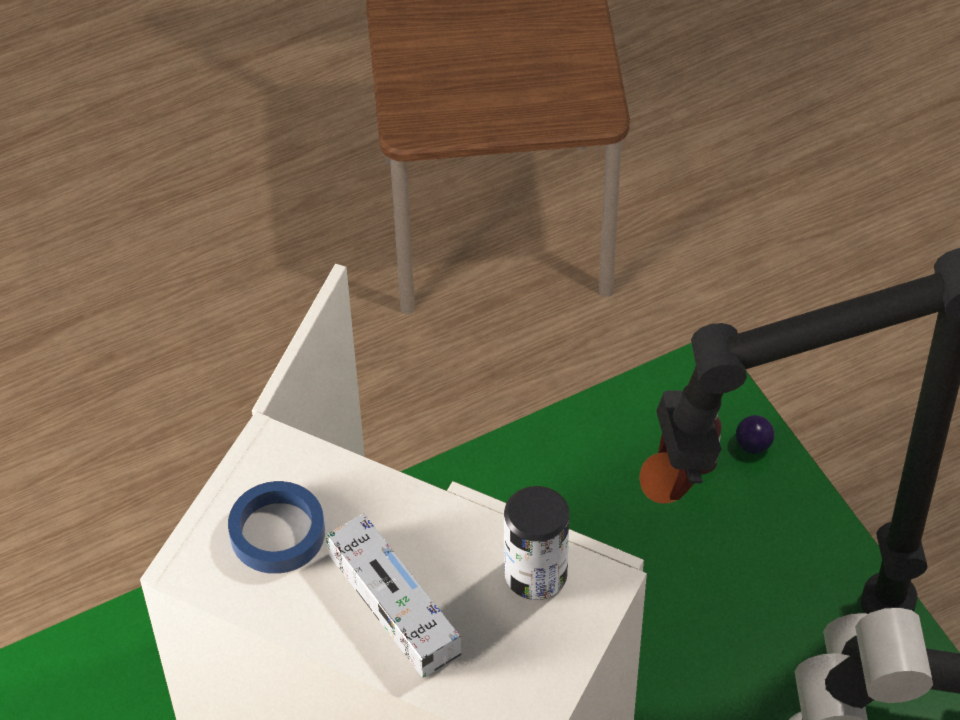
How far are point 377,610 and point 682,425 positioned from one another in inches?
22.54

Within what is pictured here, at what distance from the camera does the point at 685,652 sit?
3.08 metres

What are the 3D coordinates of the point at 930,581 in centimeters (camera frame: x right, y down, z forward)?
(78.0, 38.3, 385.8)

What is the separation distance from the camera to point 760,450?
10.668 ft

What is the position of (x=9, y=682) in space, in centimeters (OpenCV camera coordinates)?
(-64.8, 44.4, 306.8)

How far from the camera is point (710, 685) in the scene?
3051 millimetres

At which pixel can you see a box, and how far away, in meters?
[394,595], 2.279 meters

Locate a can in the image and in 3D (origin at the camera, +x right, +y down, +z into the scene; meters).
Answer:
[536, 542], at (0.056, 0.182, 2.226)

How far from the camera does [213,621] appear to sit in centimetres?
232.4

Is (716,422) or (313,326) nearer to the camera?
(313,326)

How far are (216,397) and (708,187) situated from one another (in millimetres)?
1065

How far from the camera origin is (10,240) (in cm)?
435.1

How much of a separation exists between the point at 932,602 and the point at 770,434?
751 mm

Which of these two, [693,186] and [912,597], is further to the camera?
[693,186]

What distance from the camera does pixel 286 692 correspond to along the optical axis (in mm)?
2373

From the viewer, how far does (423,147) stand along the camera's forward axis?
386.3 cm

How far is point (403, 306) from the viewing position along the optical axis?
4210 mm

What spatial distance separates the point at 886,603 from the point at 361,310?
1462 millimetres

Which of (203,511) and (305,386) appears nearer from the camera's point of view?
(203,511)
